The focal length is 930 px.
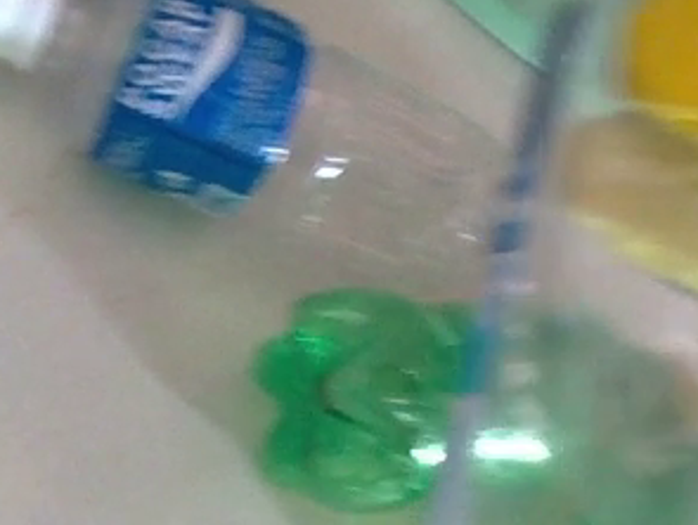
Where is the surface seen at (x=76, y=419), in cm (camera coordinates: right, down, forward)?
(-7.2, 4.2, 24.7)

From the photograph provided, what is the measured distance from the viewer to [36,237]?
0.27 meters

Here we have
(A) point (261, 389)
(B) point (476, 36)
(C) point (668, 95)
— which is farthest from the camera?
(B) point (476, 36)

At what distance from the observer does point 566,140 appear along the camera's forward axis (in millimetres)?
131

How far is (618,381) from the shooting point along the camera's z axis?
0.13 m

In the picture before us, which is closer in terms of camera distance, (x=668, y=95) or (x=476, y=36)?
(x=668, y=95)

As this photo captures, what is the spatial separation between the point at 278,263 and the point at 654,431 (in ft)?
0.63

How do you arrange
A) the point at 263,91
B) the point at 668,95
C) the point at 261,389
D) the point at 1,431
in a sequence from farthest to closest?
the point at 261,389 > the point at 263,91 > the point at 1,431 > the point at 668,95

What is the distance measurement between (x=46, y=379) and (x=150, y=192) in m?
0.07

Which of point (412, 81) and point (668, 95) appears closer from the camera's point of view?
point (668, 95)

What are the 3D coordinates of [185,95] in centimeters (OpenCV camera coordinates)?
(-4.3, -4.4, 24.9)

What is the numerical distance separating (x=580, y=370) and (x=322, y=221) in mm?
170

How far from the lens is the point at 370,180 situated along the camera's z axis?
27.6cm

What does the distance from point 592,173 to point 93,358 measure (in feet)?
0.56

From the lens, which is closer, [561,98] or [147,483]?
[561,98]

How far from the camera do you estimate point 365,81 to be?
0.909ft

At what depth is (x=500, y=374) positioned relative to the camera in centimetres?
13.5

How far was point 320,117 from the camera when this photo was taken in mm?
267

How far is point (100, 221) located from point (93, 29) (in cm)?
5.7

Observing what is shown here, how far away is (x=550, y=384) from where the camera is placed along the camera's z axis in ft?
0.43

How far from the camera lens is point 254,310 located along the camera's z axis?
0.29m

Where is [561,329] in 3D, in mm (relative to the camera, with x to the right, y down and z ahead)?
(30, 10, 132)

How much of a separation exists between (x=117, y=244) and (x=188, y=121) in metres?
0.05
